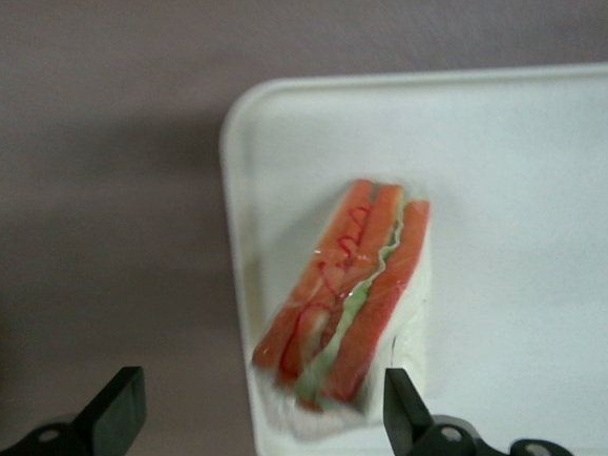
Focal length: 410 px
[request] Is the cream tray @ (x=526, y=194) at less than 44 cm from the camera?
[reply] yep
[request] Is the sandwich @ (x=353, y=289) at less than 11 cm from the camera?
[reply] nope
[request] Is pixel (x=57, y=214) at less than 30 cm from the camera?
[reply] yep
